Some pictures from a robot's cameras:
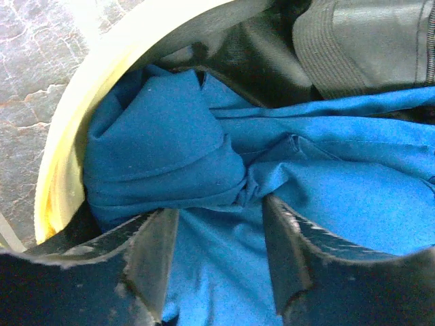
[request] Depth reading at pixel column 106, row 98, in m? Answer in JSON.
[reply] {"value_m": 0.091}
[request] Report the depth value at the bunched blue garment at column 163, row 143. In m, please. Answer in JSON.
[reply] {"value_m": 0.098}
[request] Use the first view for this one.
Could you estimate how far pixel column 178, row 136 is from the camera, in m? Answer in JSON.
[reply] {"value_m": 0.099}
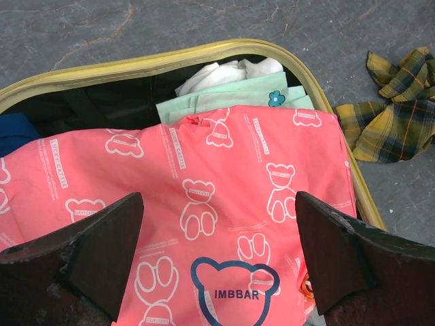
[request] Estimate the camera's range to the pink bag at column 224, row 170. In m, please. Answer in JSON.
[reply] {"value_m": 0.279}
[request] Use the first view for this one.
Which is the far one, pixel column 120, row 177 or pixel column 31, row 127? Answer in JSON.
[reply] {"value": "pixel column 31, row 127"}
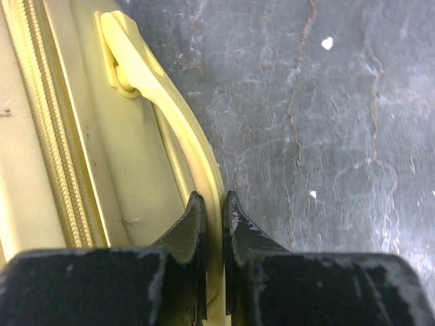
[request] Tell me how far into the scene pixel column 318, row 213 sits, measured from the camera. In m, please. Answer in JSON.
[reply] {"value_m": 0.179}
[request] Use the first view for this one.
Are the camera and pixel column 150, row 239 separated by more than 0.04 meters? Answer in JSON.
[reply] {"value": true}
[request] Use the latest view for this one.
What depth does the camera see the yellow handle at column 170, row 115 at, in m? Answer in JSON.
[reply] {"value_m": 0.134}
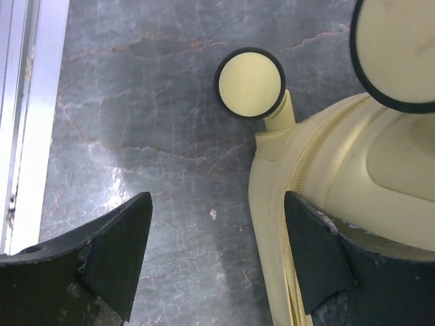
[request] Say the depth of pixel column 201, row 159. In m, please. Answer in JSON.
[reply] {"value_m": 0.250}
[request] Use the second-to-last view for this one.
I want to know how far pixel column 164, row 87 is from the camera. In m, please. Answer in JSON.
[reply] {"value_m": 0.135}
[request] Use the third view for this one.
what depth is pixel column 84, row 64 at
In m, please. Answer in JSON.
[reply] {"value_m": 0.137}
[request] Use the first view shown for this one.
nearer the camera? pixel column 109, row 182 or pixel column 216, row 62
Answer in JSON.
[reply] {"value": "pixel column 109, row 182"}
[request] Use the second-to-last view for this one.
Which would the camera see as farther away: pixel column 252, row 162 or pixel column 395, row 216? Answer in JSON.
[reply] {"value": "pixel column 252, row 162"}
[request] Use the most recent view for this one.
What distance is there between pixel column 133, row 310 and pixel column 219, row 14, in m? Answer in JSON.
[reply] {"value_m": 0.290}
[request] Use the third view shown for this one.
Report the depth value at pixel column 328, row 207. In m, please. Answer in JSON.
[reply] {"value_m": 0.176}
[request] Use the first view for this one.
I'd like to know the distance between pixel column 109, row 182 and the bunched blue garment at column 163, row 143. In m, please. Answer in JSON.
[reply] {"value_m": 0.026}
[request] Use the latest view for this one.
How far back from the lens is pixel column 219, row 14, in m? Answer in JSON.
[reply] {"value_m": 0.232}
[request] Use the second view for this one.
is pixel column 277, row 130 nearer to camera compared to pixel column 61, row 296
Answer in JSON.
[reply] {"value": false}
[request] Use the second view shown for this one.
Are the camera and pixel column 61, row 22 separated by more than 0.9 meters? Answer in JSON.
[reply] {"value": false}
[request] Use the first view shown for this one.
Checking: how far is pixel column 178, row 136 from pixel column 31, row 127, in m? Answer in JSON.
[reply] {"value_m": 0.136}
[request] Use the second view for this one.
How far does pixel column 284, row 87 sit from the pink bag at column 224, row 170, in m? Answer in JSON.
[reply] {"value_m": 0.149}
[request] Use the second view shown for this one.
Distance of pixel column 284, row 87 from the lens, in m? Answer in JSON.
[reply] {"value_m": 0.347}
